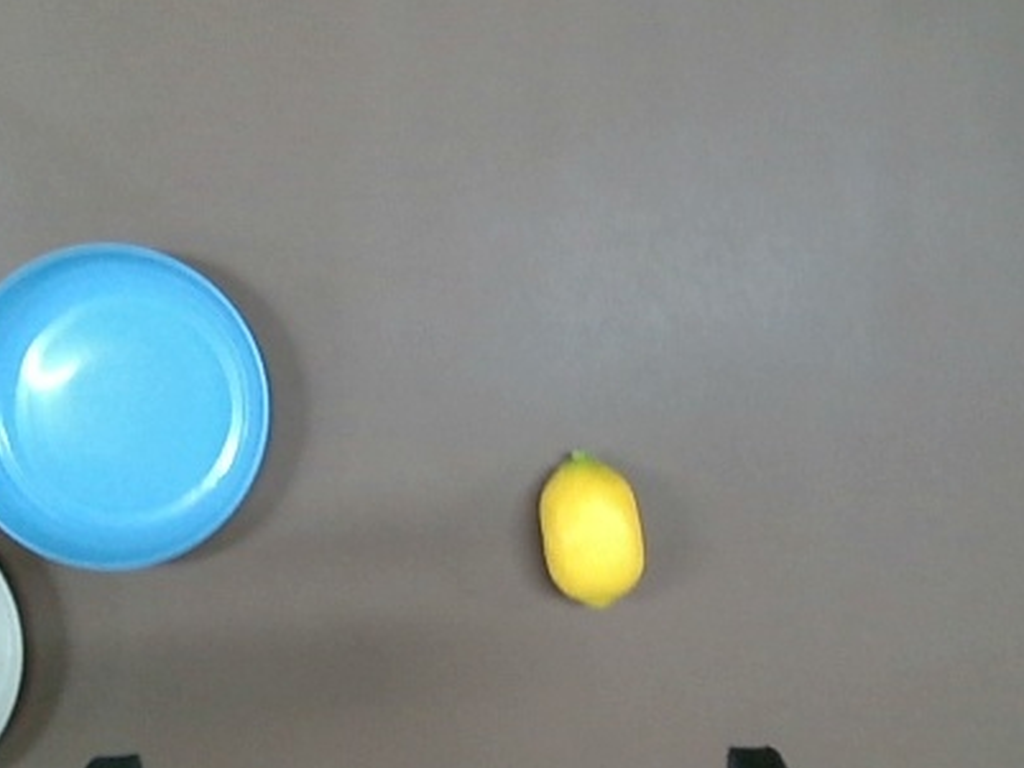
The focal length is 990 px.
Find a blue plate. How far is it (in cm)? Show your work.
Location: (108, 404)
Opposite edges: (108, 246), (108, 570)
Size in pixels = 570 − 246 = 324 px
Actual size ≈ 19.8 cm
Depth = focal length × actual size / size in pixels = 990 × 19.8 / 324 = 60.5 cm
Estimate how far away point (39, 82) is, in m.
0.621
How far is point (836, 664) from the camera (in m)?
0.624
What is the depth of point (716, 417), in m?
0.621
